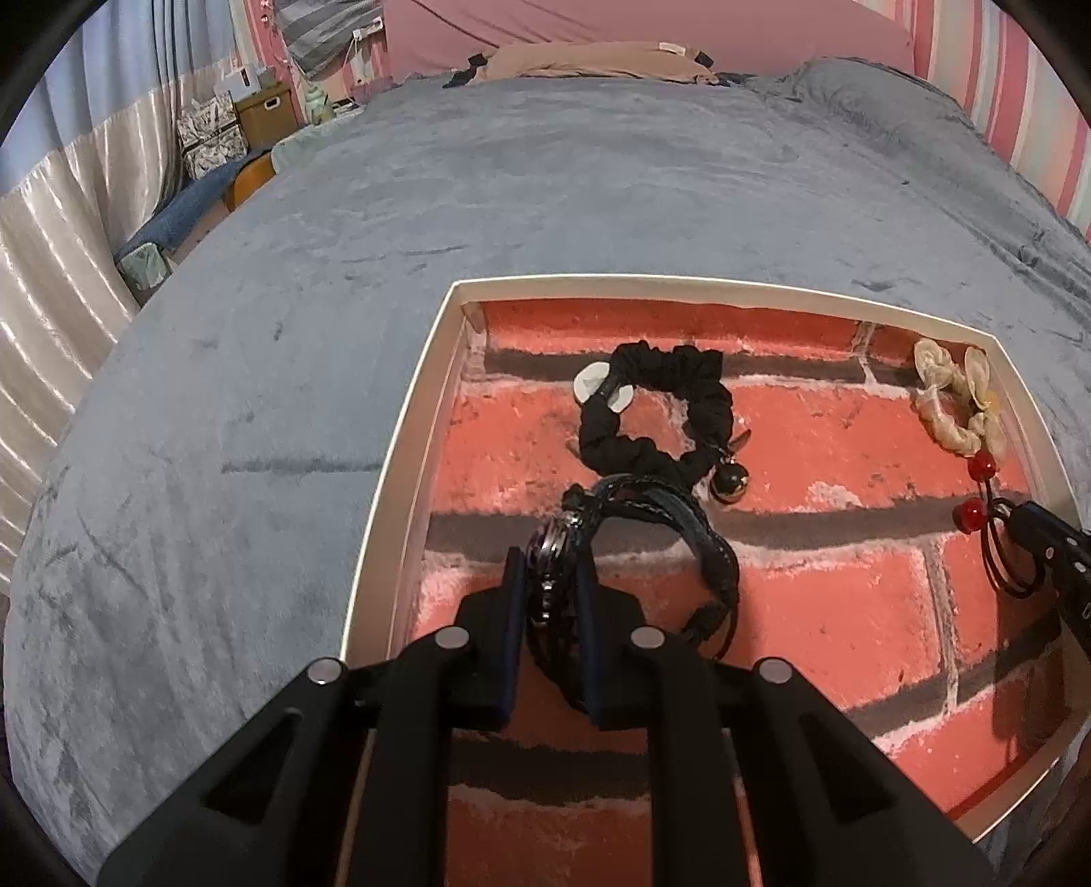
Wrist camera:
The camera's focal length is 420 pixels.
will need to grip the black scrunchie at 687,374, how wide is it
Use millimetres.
Just about 57 mm.
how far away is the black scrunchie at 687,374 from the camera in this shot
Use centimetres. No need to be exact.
Estimated at 16 cm.
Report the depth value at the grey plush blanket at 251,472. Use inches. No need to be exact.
6 in.
